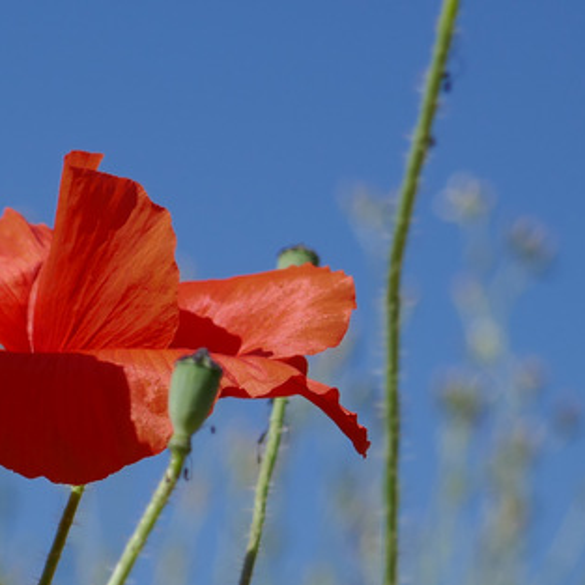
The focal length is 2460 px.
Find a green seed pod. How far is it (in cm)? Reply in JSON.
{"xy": [191, 395], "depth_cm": 34.9}
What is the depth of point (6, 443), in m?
0.403
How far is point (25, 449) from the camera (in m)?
0.404
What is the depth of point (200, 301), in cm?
44.5
